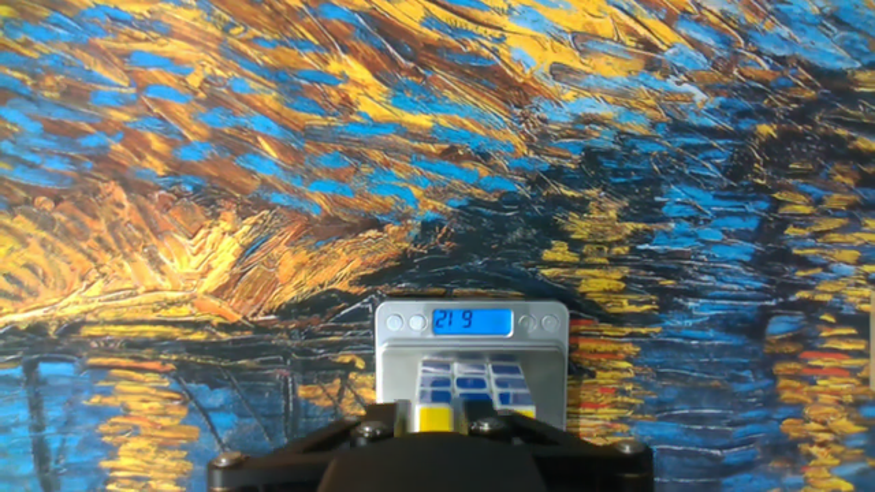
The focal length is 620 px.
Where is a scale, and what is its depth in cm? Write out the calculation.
Position in the image: (466, 350)
Opposite edges: (376, 365), (566, 365)
Span in pixels = 566 - 376 = 190 px
True span ≈ 10.4 cm
Depth = focal length · true span / span in pixels = 620 · 10.4 / 190 = 33.9 cm
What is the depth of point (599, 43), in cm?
32.1
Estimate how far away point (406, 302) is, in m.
0.333
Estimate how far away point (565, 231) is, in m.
0.337
